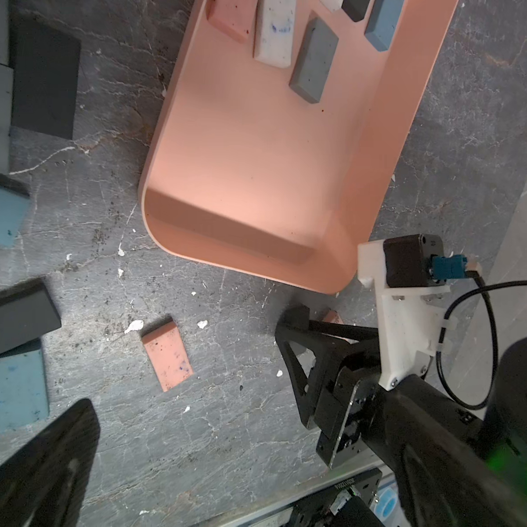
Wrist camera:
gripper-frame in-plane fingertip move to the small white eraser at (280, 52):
2.5 cm right, then 11.0 cm up.
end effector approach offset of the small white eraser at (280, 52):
16.5 cm.
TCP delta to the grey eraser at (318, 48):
5.3 cm right, then 11.4 cm up, then 18.1 cm forward.
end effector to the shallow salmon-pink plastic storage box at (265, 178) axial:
16.0 cm.
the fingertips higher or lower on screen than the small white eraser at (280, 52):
Lower.
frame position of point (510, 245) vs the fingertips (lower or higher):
Higher.
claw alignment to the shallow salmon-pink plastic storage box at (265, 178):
1.7 cm right, then 3.4 cm up.
